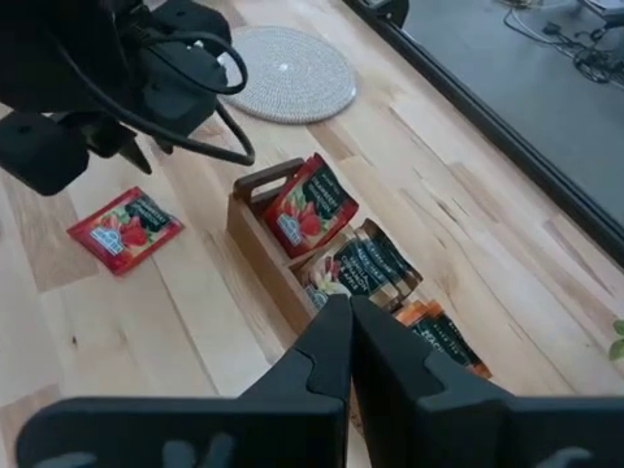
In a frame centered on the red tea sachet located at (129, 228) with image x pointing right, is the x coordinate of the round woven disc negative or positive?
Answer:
positive
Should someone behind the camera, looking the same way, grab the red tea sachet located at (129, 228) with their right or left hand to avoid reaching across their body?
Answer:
left
